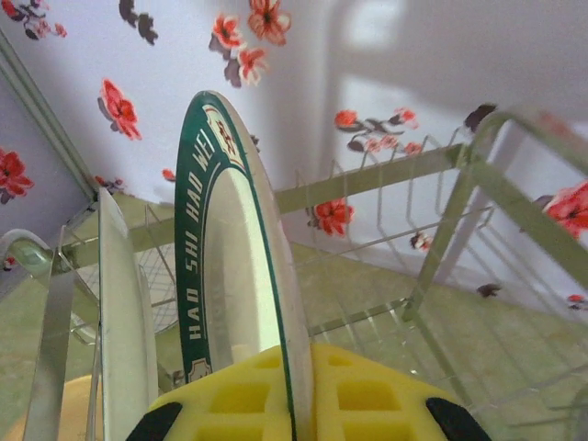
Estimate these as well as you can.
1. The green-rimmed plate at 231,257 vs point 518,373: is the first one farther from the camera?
No
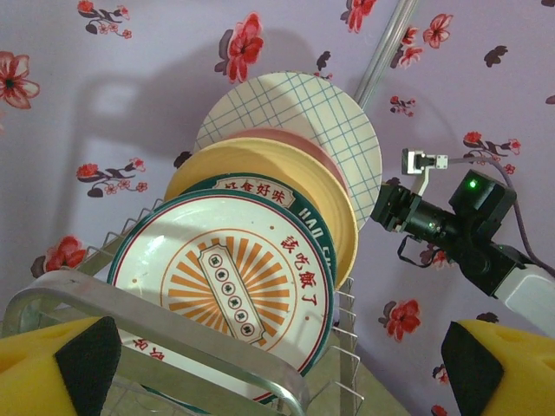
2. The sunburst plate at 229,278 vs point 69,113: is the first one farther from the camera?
No
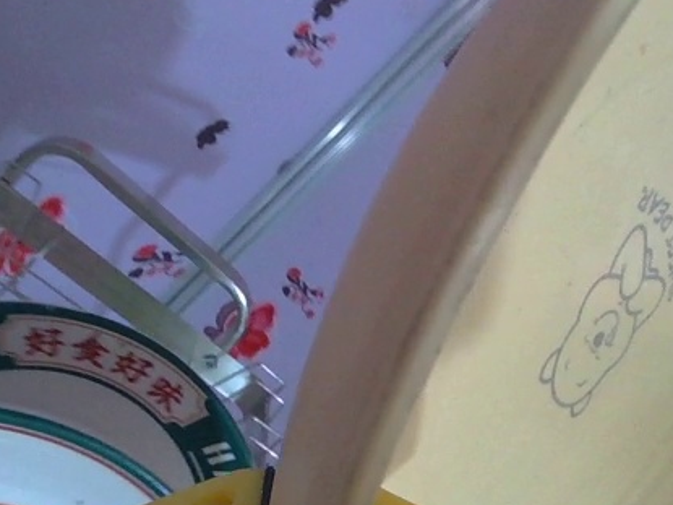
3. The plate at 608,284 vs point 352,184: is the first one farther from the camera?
No
